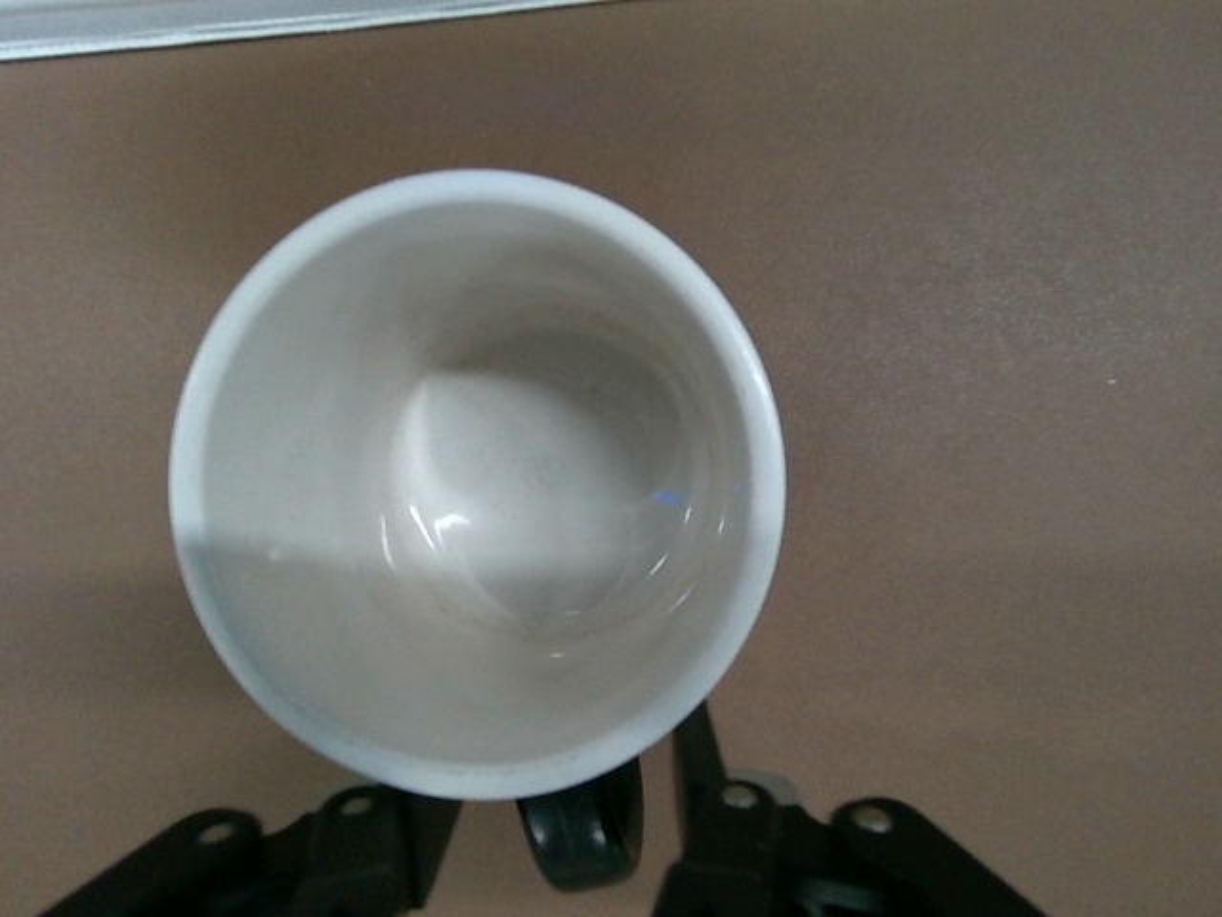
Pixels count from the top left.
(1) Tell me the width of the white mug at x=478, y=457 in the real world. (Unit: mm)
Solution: 88
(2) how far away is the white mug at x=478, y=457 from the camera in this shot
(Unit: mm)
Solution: 174
